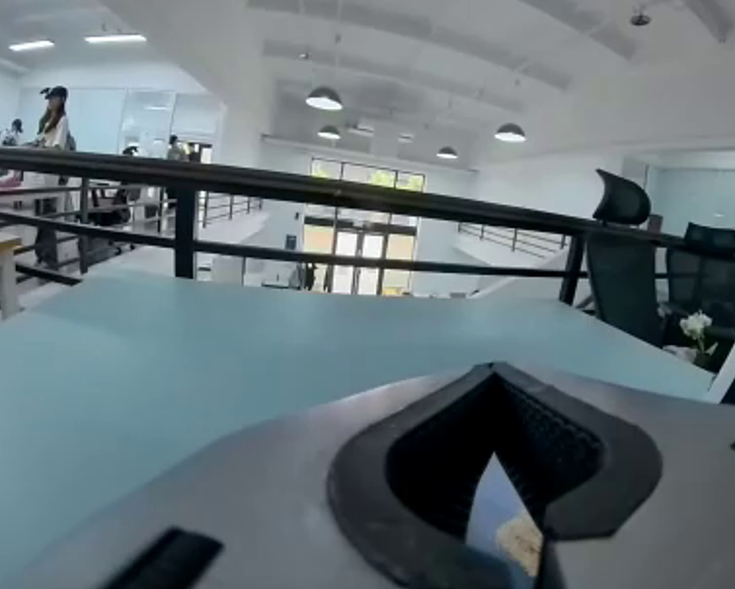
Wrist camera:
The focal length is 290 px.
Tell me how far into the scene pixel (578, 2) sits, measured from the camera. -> 1.82 meters.
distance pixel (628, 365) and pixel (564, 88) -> 6.17 meters.
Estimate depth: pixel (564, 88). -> 3.80 meters.
